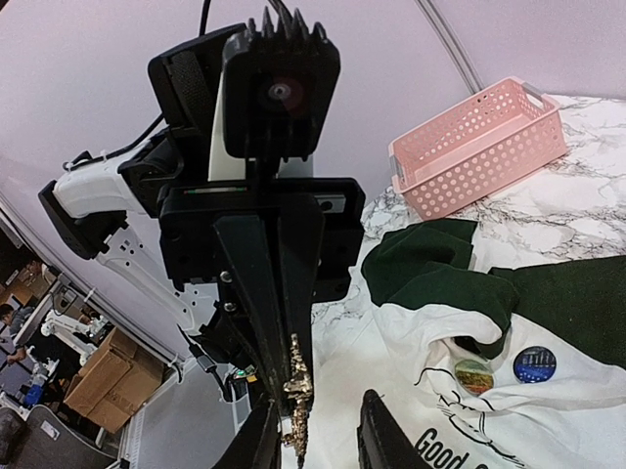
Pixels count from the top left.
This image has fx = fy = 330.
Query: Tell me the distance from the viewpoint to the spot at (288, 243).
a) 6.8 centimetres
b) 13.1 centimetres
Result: b
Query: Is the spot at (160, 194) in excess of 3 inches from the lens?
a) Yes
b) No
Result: a
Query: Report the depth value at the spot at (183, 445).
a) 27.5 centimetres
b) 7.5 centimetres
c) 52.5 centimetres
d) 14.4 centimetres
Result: c
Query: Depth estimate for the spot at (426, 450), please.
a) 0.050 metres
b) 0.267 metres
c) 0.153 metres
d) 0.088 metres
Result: b
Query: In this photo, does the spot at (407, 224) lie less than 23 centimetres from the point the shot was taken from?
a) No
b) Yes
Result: a
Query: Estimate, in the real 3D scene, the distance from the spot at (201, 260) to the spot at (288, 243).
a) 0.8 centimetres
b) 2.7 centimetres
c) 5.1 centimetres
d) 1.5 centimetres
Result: c
